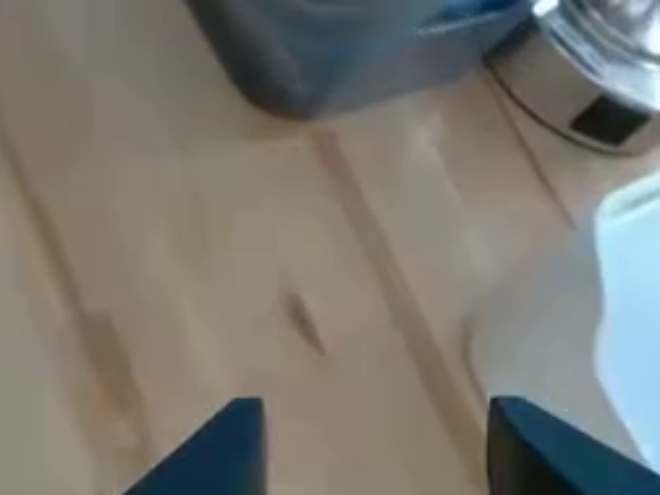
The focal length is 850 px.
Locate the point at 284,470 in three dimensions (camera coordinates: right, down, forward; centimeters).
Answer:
(-1.4, 6.9, 25.9)

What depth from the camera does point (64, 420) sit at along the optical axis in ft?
0.78

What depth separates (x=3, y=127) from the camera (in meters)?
0.27

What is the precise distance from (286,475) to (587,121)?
0.21m

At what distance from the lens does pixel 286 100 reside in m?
0.31

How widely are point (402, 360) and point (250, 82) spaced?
113mm

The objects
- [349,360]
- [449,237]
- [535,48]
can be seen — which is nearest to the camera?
[349,360]

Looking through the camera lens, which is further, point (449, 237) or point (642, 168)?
point (642, 168)

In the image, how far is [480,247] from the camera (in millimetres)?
339

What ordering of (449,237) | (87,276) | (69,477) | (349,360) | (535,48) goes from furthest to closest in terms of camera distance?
(535,48), (449,237), (349,360), (87,276), (69,477)

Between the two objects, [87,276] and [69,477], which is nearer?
[69,477]

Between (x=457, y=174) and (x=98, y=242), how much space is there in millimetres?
152

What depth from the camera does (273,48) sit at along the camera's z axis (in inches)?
11.51

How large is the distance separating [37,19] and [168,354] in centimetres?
12.7

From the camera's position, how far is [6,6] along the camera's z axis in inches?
11.53

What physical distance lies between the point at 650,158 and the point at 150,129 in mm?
243

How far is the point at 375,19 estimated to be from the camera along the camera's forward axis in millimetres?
292

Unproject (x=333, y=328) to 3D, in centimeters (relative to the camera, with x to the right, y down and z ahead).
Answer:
(0.1, 2.8, 29.2)

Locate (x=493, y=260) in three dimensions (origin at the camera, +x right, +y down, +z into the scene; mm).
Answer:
(64, 5, 338)

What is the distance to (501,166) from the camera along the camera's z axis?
0.36 metres

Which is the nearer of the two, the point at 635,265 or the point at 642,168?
the point at 635,265

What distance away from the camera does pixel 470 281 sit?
1.077 feet

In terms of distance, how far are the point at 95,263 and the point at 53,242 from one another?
0.01 metres
